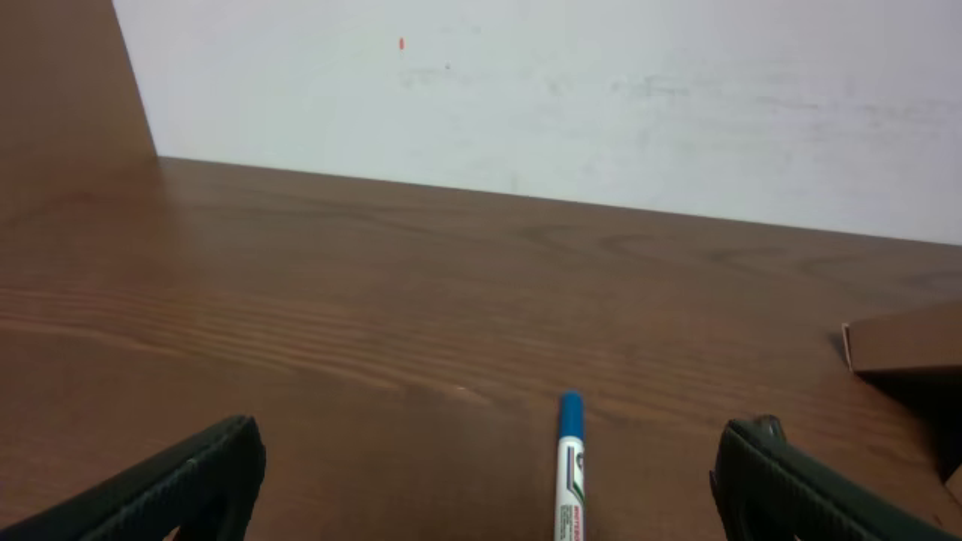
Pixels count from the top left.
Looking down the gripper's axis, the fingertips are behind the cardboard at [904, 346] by 19.7 centimetres.
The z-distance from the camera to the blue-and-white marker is 25.2 centimetres.
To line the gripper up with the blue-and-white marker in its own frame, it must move 14.2 centimetres down.
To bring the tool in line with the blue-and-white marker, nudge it right.
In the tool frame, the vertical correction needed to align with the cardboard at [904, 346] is 11.4 centimetres down.
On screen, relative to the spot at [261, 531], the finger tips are higher.
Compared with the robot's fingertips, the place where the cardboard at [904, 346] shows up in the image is higher.
